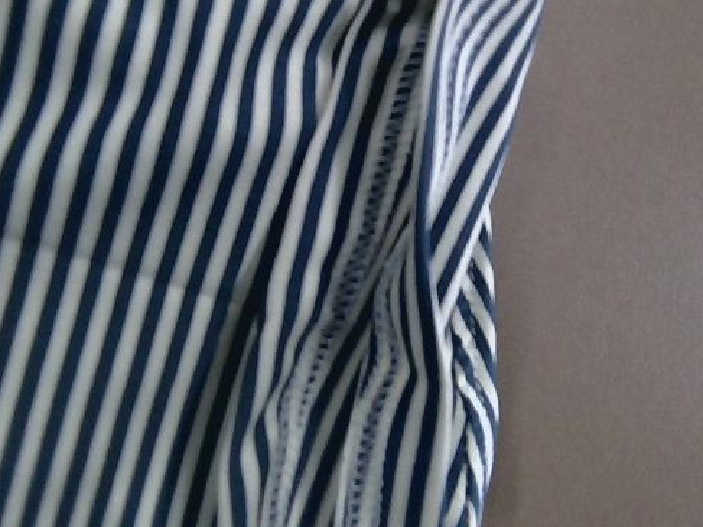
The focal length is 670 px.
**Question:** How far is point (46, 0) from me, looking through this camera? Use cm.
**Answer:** 11.8 cm.

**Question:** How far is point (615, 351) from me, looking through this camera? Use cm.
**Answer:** 17.7 cm.

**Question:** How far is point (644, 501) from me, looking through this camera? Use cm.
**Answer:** 18.3 cm.

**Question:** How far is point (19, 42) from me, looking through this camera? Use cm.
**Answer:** 11.9 cm.

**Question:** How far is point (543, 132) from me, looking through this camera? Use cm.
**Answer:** 16.7 cm.

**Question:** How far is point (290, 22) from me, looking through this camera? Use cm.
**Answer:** 13.6 cm.

